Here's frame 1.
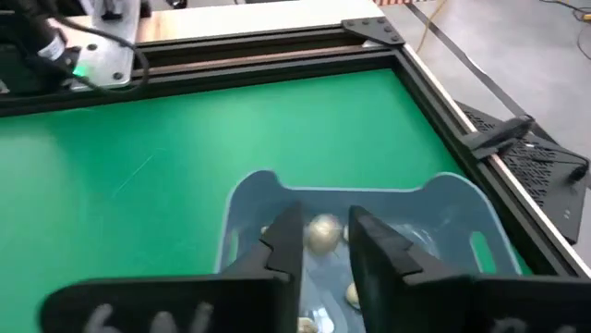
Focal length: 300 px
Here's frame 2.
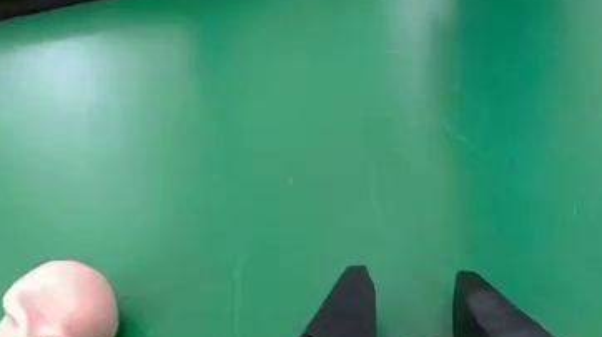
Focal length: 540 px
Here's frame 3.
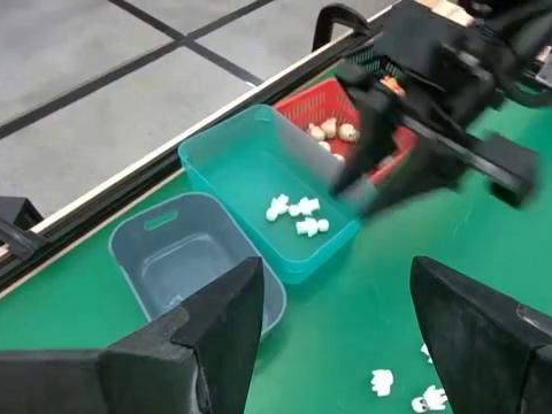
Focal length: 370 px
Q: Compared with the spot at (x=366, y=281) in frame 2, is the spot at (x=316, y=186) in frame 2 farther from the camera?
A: Yes.
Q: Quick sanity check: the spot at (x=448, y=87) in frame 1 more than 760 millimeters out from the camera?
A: Yes.
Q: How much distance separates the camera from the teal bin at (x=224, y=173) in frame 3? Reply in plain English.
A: Roughly 453 millimeters.
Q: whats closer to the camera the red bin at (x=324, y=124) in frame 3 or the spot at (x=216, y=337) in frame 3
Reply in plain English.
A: The spot at (x=216, y=337) in frame 3 is closer.
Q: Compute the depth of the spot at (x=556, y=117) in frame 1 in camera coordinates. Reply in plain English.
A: 1549 millimeters or so.
